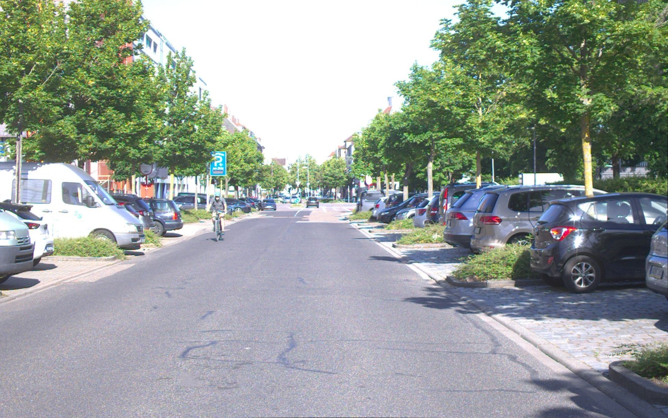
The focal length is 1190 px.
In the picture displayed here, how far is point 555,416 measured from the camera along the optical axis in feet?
27.8

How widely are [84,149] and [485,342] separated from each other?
90.7 ft

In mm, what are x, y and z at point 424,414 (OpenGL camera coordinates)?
(659, -1477, -8454)

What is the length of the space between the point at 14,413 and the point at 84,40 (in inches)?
1118

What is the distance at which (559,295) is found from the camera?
1791 cm

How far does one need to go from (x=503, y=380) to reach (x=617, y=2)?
10795mm

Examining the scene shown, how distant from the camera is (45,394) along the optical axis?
9290 millimetres

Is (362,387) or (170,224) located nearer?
(362,387)

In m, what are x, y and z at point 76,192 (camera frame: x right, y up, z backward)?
(-6.82, 0.34, -31.81)

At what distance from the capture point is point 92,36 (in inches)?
1424

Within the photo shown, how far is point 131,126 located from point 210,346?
81.1 ft

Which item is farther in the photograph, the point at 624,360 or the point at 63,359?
the point at 63,359

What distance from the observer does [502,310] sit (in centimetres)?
1595

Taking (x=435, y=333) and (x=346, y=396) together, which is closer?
(x=346, y=396)

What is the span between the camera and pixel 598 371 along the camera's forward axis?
34.2ft

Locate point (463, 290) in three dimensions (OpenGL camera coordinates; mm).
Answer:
(2186, -1412, -19729)

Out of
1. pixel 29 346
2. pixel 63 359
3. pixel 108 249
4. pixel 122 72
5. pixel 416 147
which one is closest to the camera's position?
pixel 63 359

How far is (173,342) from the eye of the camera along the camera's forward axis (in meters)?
12.3

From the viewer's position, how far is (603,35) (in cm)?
1997

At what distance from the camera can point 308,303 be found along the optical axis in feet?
54.5

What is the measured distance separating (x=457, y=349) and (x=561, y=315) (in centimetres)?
347

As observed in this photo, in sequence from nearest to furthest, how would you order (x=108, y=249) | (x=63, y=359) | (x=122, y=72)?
(x=63, y=359), (x=108, y=249), (x=122, y=72)

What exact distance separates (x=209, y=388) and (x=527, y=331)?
16.5ft
